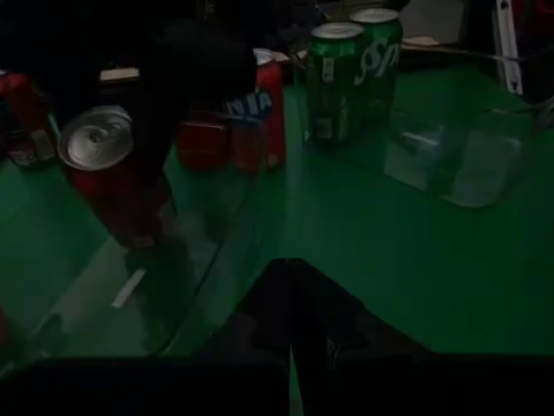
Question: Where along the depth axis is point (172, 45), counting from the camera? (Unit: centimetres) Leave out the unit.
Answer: 17.6

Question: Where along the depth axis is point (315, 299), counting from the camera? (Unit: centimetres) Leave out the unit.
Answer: 7.8

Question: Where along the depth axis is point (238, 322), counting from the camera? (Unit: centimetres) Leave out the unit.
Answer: 6.7

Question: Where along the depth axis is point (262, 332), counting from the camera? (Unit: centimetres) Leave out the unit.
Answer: 6.4

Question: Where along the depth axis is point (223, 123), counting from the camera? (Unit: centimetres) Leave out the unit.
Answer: 38.7

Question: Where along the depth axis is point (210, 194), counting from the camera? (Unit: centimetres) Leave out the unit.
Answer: 41.0

